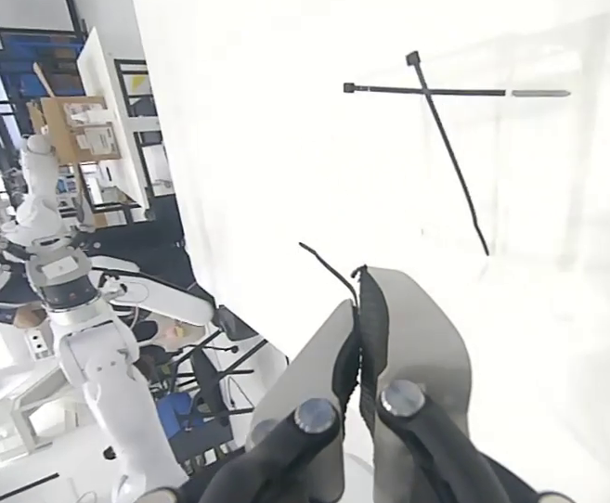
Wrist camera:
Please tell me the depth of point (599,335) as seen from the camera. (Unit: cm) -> ~16.1 cm
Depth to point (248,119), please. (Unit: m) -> ~0.451 m
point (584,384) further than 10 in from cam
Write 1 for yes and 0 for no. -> 0
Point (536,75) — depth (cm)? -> ~17.3 cm
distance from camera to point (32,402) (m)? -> ~5.494 m
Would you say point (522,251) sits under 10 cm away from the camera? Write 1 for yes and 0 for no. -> 0
